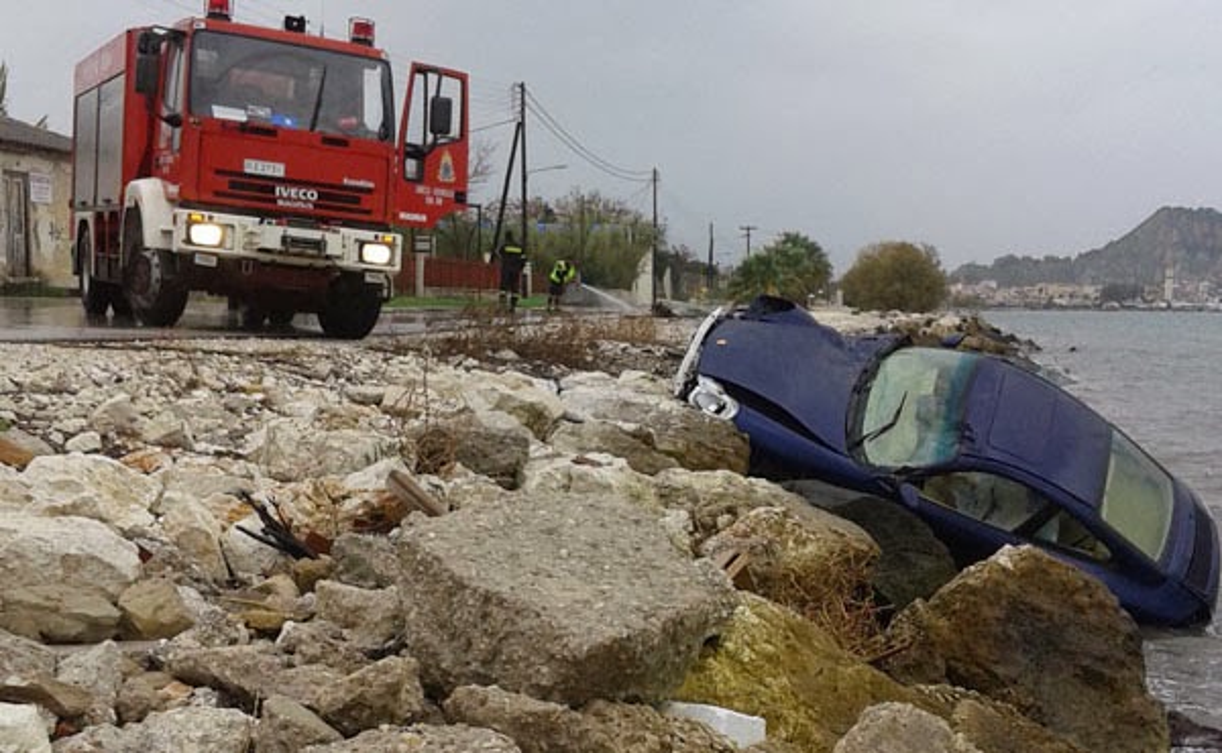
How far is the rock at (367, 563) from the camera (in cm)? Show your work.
Opposite edges: (330, 559), (396, 559)
True size ≈ 22.4 cm
Size in pixels = 396 - 330 = 66 px
Focal length ≈ 1360 px
Depth = focal length · true size / size in pixels = 1360 · 22.4 / 66 = 461.6 cm
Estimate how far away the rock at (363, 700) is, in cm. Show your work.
Opposite edges: (316, 710), (421, 684)
True size ≈ 26.6 cm
Size in pixels = √((421 - 316)² + (710 - 684)²) = 108 px
Depth = focal length · true size / size in pixels = 1360 · 26.6 / 108 = 335.0 cm
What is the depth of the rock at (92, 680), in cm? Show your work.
Opposite edges: (93, 645), (92, 723)
True size ≈ 19.9 cm
Size in pixels = √((93 - 92)² + (723 - 645)²) = 78 px
Depth = focal length · true size / size in pixels = 1360 · 19.9 / 78 = 347.0 cm
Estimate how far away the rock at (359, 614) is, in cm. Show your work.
Opposite edges: (315, 614), (403, 614)
True size ≈ 26.3 cm
Size in pixels = 403 - 315 = 88 px
Depth = focal length · true size / size in pixels = 1360 · 26.3 / 88 = 406.5 cm
